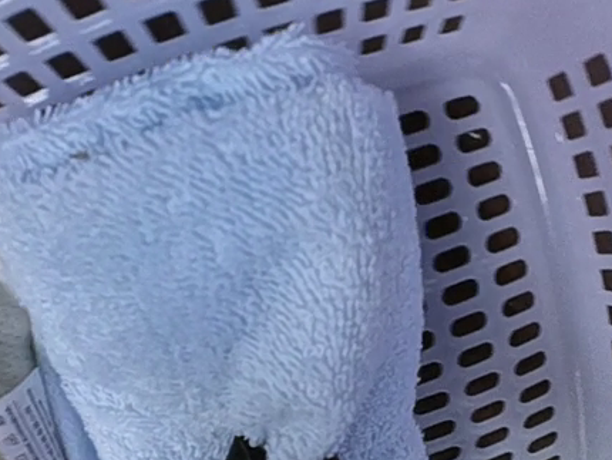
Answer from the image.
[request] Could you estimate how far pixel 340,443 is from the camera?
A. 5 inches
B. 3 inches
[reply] B
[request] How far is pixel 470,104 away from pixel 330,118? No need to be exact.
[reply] 3 inches
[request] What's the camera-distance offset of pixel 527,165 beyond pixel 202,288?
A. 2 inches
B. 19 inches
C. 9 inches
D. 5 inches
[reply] A
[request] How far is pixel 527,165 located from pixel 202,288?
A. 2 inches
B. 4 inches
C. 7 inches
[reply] B
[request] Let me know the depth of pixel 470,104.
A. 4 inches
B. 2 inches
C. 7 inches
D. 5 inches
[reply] D
